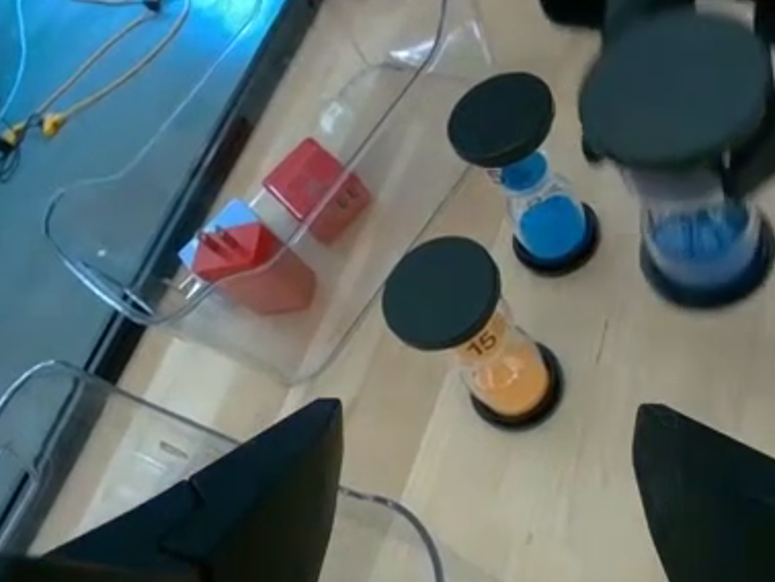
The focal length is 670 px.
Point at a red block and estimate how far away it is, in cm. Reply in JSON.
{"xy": [302, 181], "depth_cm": 42.1}
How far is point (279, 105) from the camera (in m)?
0.525
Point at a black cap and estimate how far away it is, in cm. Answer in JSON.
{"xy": [443, 283], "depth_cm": 24.9}
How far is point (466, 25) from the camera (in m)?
0.471
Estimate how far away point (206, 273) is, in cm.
38.3
